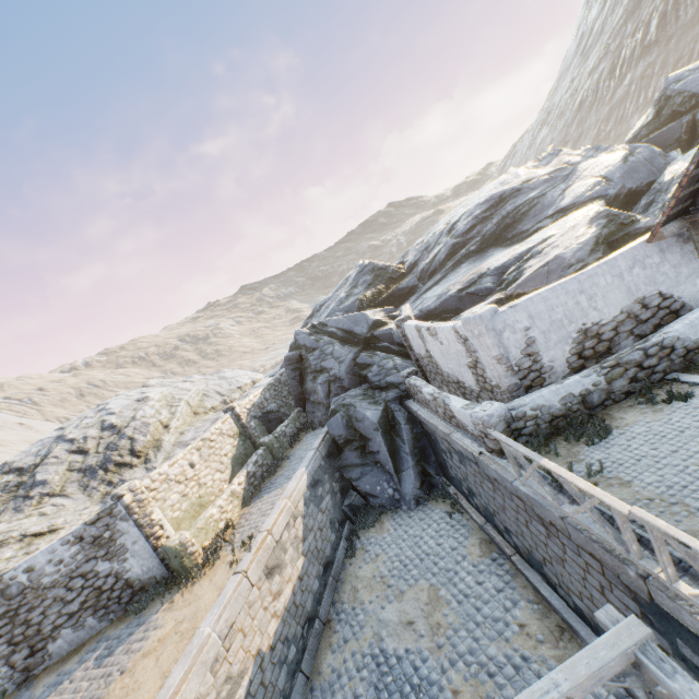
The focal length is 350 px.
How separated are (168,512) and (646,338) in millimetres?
14431

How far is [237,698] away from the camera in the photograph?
25.1ft

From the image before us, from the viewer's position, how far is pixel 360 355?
16.8 meters

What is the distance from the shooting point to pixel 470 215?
22844 millimetres

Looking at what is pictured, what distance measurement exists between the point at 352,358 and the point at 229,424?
6.27 metres

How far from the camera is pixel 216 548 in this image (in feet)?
36.3

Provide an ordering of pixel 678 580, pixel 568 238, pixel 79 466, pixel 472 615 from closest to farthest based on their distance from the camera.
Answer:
pixel 678 580
pixel 472 615
pixel 568 238
pixel 79 466

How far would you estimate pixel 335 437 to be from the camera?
50.1 ft

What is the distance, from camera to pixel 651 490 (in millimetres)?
5633

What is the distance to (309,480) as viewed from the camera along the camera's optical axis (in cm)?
1320

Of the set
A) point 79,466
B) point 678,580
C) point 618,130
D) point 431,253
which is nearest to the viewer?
point 678,580

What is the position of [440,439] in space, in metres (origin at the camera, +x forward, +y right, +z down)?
(12.38, 3.23, 3.19)

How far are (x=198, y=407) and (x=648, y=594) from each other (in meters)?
22.2

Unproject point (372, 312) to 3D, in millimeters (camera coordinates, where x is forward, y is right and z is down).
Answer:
(18344, 1232, -1920)

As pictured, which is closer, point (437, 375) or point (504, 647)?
point (504, 647)

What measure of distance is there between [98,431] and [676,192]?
24.8 meters

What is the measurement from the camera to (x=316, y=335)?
1880cm

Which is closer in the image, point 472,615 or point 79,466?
point 472,615

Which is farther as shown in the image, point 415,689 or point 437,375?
point 437,375

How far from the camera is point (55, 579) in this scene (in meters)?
9.96

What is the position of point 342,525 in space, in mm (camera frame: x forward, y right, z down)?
(13914, -283, 7022)

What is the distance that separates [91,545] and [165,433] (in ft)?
29.0

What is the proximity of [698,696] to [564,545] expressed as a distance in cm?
317
